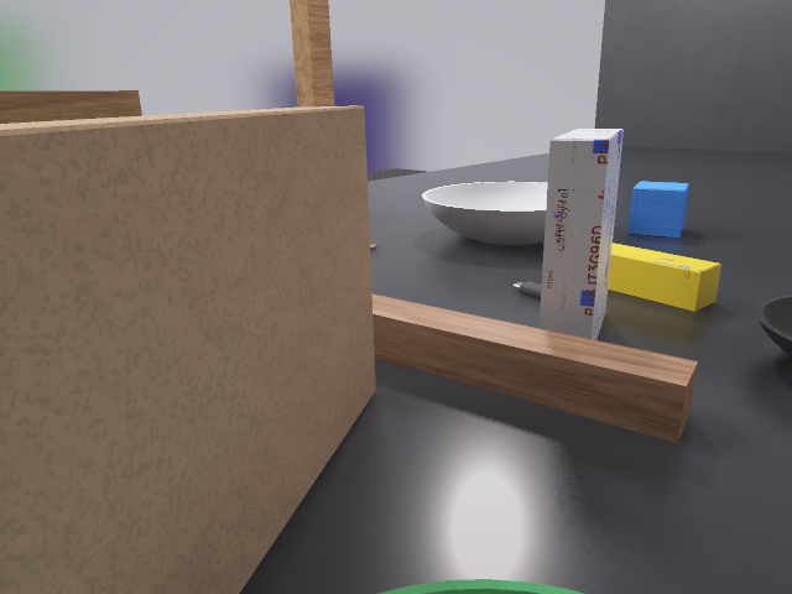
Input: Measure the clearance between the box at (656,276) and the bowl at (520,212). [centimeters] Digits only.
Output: 6
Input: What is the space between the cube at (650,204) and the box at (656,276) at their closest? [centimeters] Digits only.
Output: 14
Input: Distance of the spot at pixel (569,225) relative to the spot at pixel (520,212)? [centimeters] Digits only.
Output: 20
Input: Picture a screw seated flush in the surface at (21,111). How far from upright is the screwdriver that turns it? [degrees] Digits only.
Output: 90
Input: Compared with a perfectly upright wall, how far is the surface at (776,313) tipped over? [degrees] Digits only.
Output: 37
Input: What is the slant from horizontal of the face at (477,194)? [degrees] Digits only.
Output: 56
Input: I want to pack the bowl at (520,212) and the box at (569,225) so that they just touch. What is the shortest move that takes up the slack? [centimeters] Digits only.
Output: 12
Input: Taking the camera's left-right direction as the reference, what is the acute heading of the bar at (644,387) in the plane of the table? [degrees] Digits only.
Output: 35
